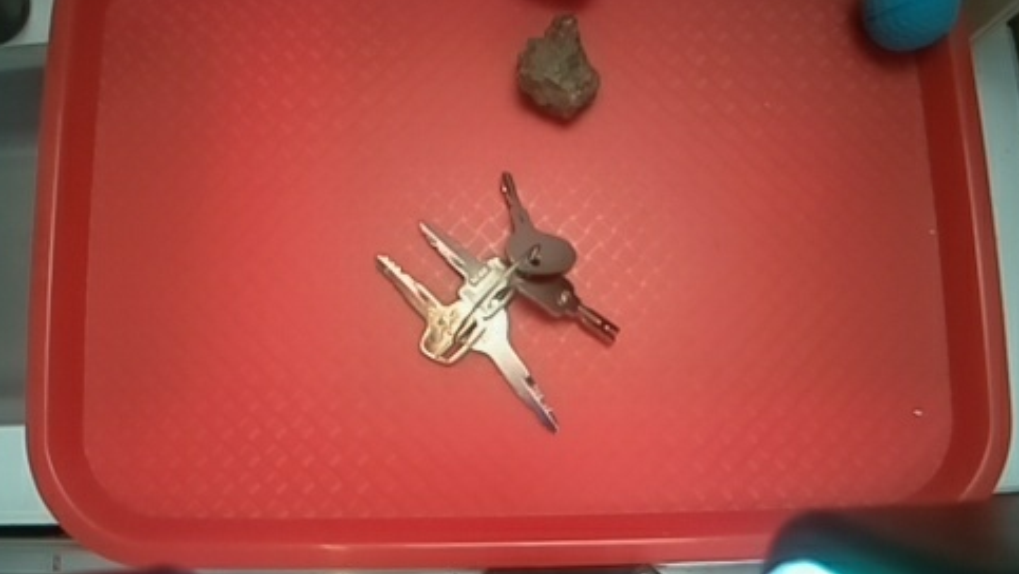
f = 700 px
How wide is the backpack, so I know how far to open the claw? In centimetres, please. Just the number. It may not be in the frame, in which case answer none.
none
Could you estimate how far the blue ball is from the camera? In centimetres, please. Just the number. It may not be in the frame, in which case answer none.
28.0
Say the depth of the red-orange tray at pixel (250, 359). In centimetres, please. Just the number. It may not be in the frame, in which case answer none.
29.7
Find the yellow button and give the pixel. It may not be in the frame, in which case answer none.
none
